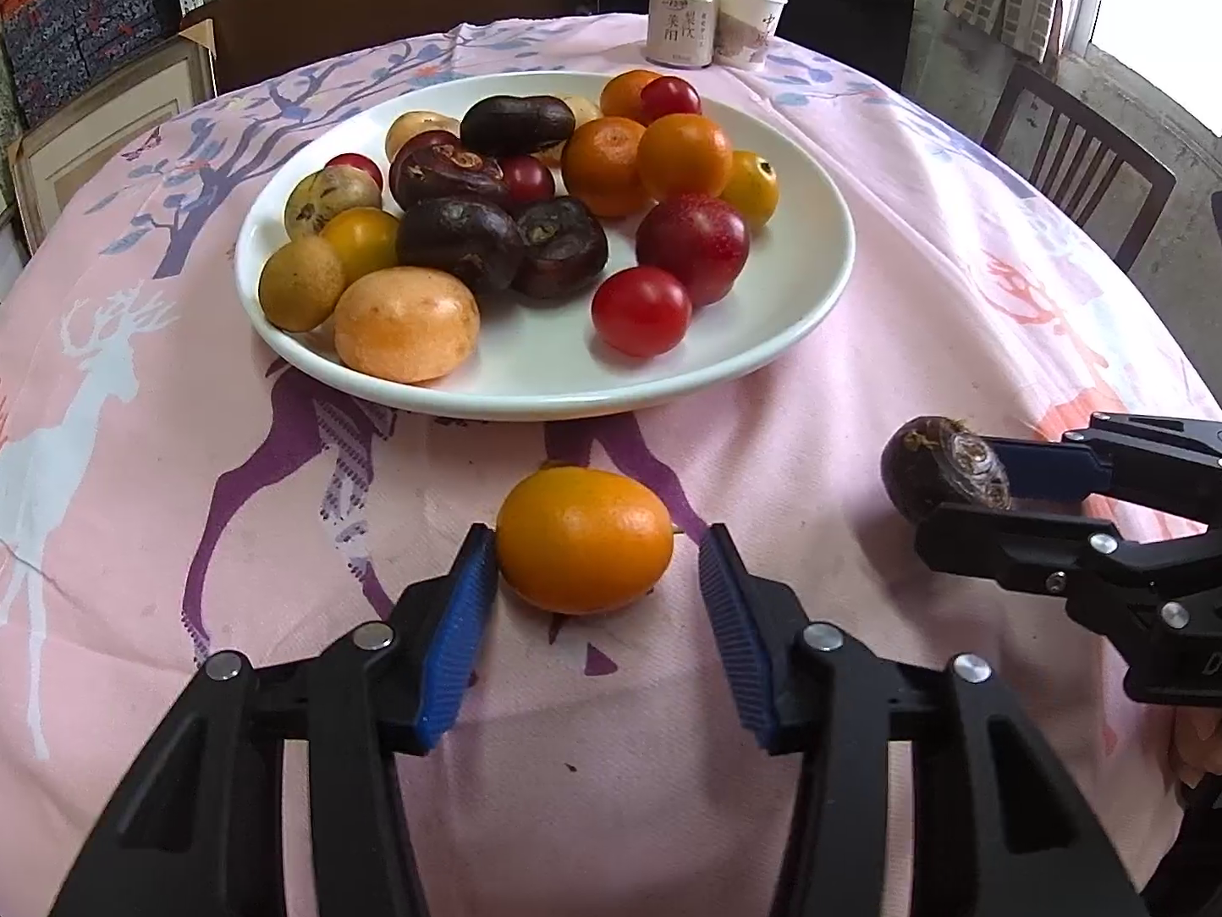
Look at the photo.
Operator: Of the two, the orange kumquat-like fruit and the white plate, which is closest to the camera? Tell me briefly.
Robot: The orange kumquat-like fruit is nearer.
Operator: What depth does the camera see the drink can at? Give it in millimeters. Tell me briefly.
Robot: About 380 millimeters.
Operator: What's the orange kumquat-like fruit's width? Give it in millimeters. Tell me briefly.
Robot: Somewhere near 40 millimeters.
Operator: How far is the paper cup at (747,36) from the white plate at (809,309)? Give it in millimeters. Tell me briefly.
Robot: Straight line: 413 millimeters.
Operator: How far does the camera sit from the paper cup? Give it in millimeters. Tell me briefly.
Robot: Somewhere near 390 millimeters.
